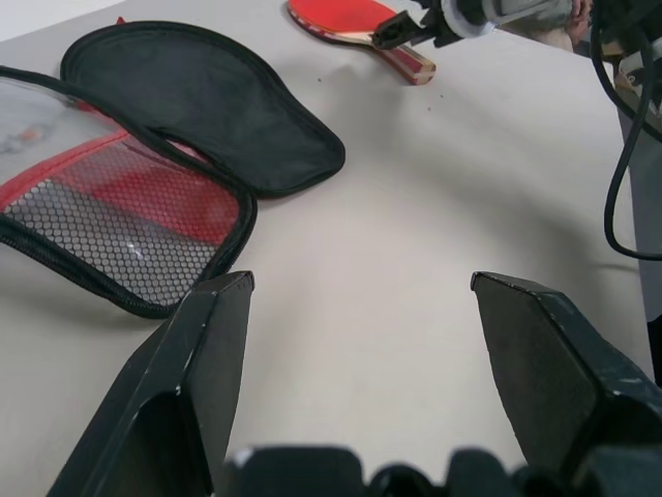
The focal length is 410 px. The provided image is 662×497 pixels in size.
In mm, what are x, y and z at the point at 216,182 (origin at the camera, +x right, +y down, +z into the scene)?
(-76, -45, 273)

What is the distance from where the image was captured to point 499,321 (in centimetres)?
9.0

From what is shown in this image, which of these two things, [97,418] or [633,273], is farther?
[633,273]

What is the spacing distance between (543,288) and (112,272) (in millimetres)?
189

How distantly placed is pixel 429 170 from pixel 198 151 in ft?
0.603

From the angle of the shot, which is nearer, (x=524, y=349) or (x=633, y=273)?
(x=524, y=349)

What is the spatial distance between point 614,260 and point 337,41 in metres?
0.357

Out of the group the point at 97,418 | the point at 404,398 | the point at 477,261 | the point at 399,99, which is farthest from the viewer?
the point at 399,99

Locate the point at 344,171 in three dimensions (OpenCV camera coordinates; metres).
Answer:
(0.011, -0.062, 0.324)

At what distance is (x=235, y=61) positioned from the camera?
39.3 cm

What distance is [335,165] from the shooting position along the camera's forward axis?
32.1 cm

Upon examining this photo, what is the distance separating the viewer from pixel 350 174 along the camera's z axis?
0.323m

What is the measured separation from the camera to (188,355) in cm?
6.2

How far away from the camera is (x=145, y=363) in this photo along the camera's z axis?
0.202ft

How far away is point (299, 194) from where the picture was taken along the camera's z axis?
0.296m

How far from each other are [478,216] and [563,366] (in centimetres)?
26.2

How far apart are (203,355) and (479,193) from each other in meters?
0.307

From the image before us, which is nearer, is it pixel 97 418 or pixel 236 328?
pixel 97 418

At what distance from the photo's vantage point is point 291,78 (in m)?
0.407

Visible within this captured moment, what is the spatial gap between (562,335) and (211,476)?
60 mm

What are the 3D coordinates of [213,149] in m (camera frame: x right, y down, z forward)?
(-0.087, -0.074, 0.303)

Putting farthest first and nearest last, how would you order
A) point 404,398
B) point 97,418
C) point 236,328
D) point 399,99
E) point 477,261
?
point 399,99 → point 477,261 → point 404,398 → point 236,328 → point 97,418

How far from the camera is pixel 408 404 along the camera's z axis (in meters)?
0.202
